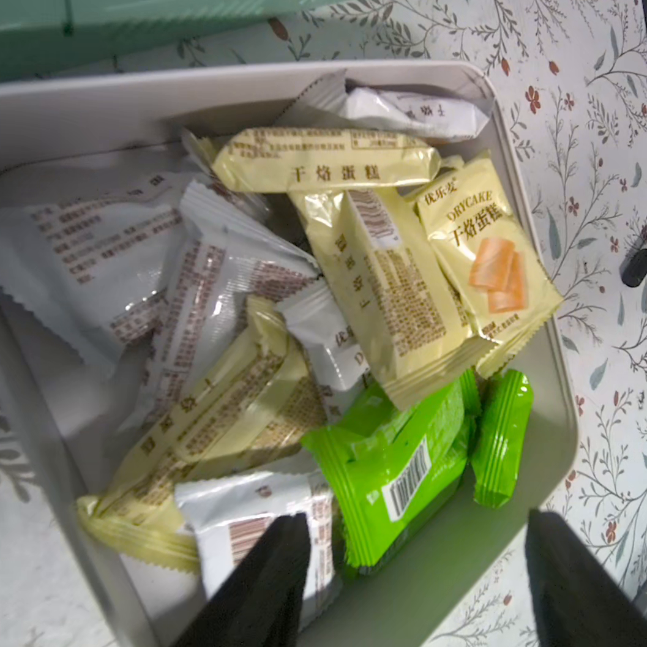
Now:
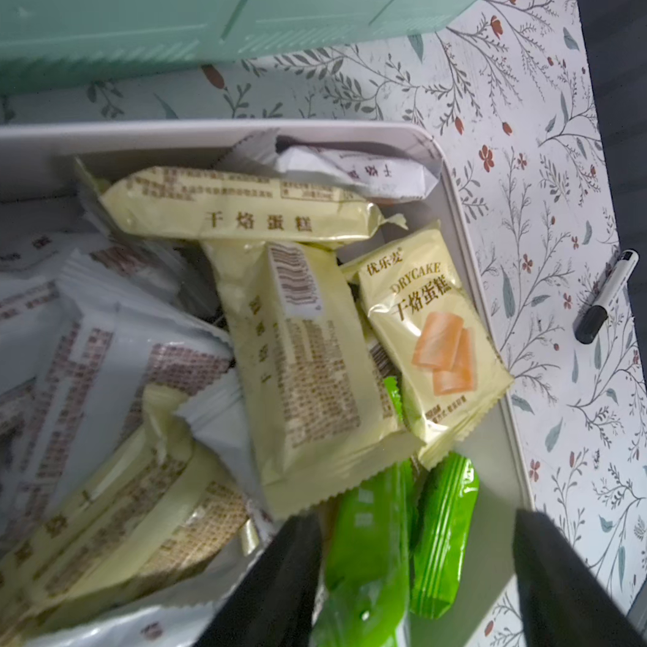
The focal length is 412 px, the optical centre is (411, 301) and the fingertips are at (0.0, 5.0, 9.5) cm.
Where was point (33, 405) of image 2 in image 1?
[168, 309]
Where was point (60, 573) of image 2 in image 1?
[197, 437]
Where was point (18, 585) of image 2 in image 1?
[166, 445]
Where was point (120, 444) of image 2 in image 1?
[231, 343]
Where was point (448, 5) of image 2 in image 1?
out of view
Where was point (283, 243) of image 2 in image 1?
[357, 187]
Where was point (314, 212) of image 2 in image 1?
[381, 160]
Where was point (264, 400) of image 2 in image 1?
[368, 321]
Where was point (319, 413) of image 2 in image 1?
[414, 327]
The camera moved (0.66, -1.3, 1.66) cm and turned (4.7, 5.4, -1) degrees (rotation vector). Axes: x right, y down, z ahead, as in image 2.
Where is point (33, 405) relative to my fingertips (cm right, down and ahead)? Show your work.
Match in image 1: (168, 309)
Lens distortion: small
Without the rotation = (168, 309) rotated by (-4.7, -5.4, 1) degrees = (111, 340)
Shift in x = 111 − 33 = 78 px
Pixels from centre = 111 − 411 = -300 px
Depth = (focal length × move right − pixels from centre × move ahead) ÷ shift = (412 × 0.66 − (-300) × 1.66) ÷ 78 = (271.92 − (-498)) ÷ 78 = 769.92 ÷ 78 = 9.9 cm
Right of the camera ≈ -9.1 cm
Down from the camera ≈ 2.3 cm
Offset = (right, down, depth) − fingertips = (-9.1, 2.3, 9.9) − (0.0, 5.0, 9.5) = (-9.1, -2.7, 0.4) cm
Between the fingers? no
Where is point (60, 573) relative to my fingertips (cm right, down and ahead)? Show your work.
Match in image 1: (197, 437)
Lens distortion: small
Without the rotation = (197, 437) rotated by (-4.7, -5.4, 1) degrees = (134, 480)
Shift in y = 480 − 573 = -93 px
Pixels from centre = 480 − 301 = 179 px
Depth = (focal length × move down − pixels from centre × move ahead) ÷ shift = (412 × (-1.3) − 179 × 1.66) ÷ (-93) = (-535.6 − 297.14) ÷ (-93) = -832.74 ÷ (-93) = 9.0 cm
Right of the camera ≈ -7.7 cm
Down from the camera ≈ 5.6 cm
Offset = (right, down, depth) − fingertips = (-7.7, 5.6, 9.0) − (0.0, 5.0, 9.5) = (-7.7, 0.6, -0.5) cm
Between the fingers? no
